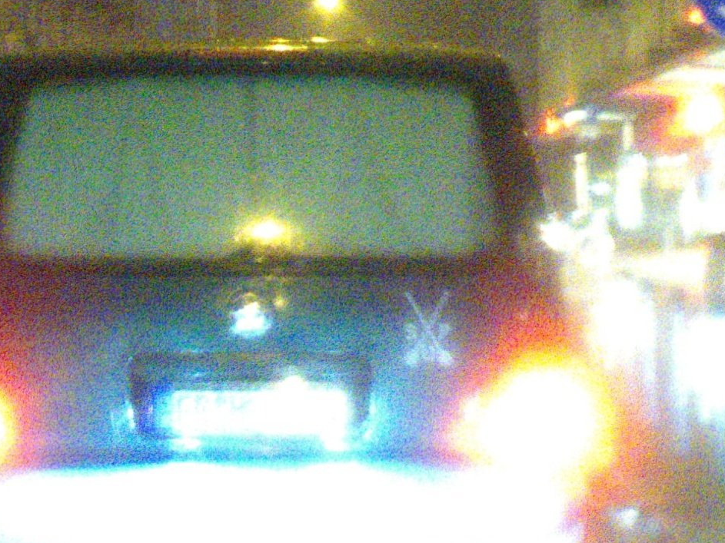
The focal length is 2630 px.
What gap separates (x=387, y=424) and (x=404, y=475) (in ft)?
0.46

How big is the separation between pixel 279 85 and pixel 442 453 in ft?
3.52

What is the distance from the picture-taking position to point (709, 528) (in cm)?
1183

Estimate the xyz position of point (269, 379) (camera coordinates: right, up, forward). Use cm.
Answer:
(-25, -28, 700)

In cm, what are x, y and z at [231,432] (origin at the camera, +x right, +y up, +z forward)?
(-34, -42, 694)

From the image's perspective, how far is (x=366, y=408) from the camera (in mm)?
6956

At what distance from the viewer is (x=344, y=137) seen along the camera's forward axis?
7.11 metres

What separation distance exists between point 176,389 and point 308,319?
1.29 ft

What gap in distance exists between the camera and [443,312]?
6939 millimetres

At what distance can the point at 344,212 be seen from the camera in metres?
7.07

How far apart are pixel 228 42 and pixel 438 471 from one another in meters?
1.28

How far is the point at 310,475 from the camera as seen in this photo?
6.93 metres

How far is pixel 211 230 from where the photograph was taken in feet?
23.1

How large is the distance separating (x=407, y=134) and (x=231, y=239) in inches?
22.2

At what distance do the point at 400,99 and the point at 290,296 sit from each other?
63cm

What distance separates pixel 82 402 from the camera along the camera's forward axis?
6.91m

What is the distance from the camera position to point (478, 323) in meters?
6.97

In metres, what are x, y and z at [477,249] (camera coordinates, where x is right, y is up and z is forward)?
(0.31, 0.06, 7.06)
